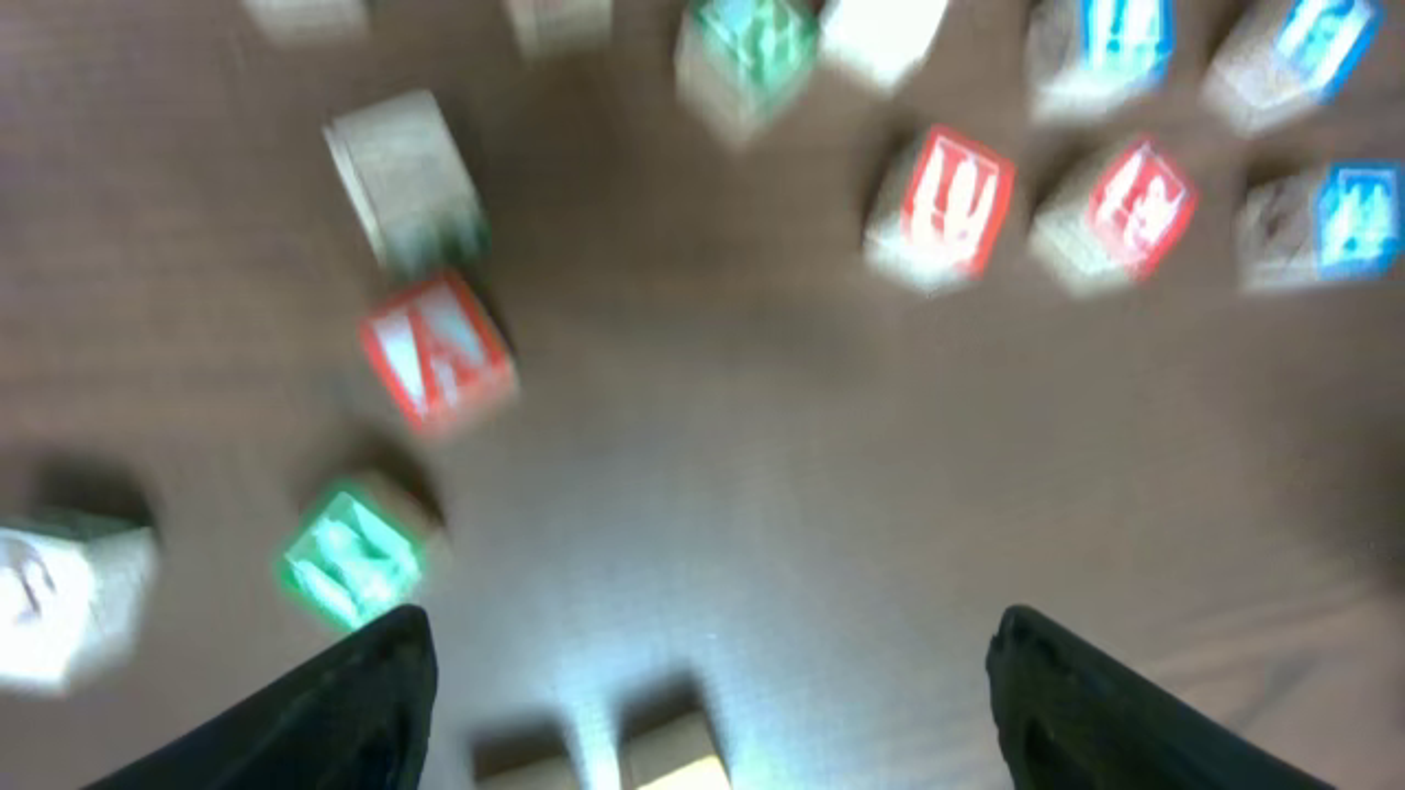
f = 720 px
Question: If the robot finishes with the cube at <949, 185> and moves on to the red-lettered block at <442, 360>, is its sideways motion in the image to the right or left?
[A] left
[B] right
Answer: [A]

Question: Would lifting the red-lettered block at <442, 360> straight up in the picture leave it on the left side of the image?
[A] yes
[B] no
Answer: [A]

